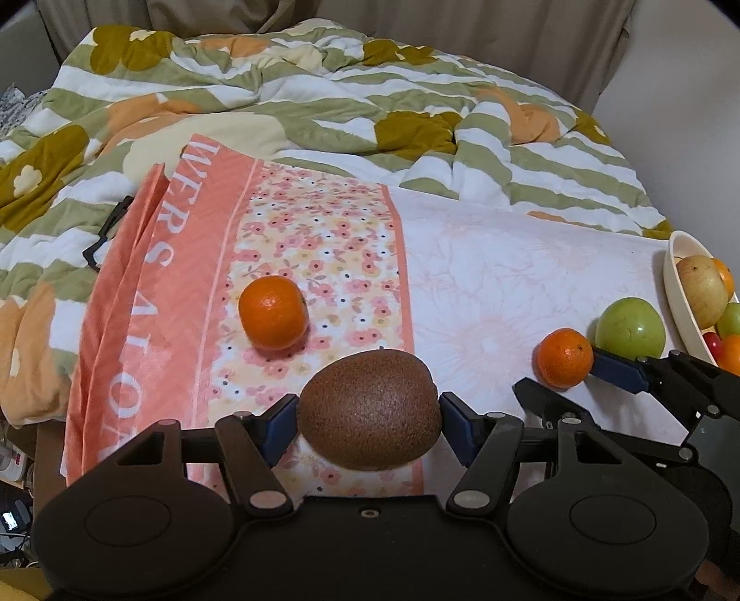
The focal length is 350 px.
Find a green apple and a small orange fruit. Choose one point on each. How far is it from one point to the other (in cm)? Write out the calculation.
Green apple: pixel (630, 328), depth ≈ 17.5 cm
Small orange fruit: pixel (273, 314), depth ≈ 15.6 cm
Gap across the image ≈ 21.1 cm
Depth gap = 17.5 - 15.6 = 1.9 cm
Total distance = √(gap across the image² + depth gap²) = √(21.1² + 1.9²) = 21.2 cm
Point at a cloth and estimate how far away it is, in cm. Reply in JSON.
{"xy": [317, 95], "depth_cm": 57.8}
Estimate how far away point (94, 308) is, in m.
0.144
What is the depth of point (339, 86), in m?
0.590
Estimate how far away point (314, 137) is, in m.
0.521
